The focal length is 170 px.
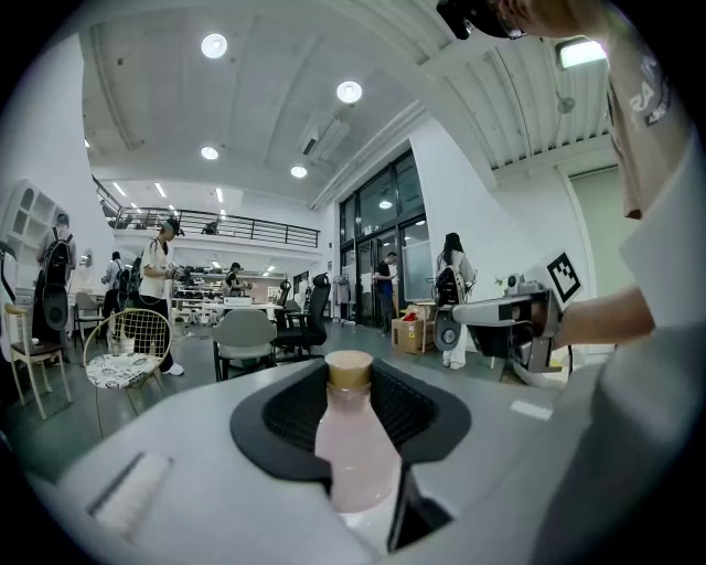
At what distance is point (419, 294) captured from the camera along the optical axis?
3.46 meters

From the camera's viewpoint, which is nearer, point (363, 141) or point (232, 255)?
point (363, 141)

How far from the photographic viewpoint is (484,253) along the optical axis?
2.04 metres

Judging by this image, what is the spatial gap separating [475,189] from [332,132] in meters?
3.84

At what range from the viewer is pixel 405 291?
376.4 centimetres

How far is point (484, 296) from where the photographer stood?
199.3 centimetres

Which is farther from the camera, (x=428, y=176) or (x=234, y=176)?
(x=234, y=176)

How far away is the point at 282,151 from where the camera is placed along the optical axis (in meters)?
4.32

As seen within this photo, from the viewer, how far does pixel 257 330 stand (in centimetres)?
104.8

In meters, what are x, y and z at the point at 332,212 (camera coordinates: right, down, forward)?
(-0.651, -2.448, 5.701)

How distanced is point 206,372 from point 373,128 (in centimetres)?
611.8

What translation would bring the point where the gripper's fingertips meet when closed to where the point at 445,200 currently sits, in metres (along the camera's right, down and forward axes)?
(1.665, -1.481, 2.448)

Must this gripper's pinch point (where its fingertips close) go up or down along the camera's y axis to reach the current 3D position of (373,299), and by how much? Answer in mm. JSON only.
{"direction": "down", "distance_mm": 465}

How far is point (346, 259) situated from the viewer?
18.222 feet

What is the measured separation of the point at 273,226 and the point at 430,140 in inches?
205.39

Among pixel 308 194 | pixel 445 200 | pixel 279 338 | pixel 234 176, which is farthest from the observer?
pixel 308 194

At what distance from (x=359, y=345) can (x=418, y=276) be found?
1968 mm

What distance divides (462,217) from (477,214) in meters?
0.24

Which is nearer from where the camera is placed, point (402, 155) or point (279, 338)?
point (279, 338)

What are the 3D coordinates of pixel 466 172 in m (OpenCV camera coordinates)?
(1.953, -1.832, 2.197)

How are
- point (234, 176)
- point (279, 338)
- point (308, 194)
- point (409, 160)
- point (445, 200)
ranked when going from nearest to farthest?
1. point (279, 338)
2. point (445, 200)
3. point (409, 160)
4. point (234, 176)
5. point (308, 194)

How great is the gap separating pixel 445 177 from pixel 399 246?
1812mm

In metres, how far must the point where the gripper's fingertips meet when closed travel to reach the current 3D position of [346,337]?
3.47

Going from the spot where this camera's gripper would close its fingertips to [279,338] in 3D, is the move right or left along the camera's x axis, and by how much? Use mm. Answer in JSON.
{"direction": "left", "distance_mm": 734}

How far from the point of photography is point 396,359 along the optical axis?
210.7 cm

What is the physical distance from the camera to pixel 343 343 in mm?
2917

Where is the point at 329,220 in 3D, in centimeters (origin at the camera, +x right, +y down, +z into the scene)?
(-78.2, -220.4, 583.1)
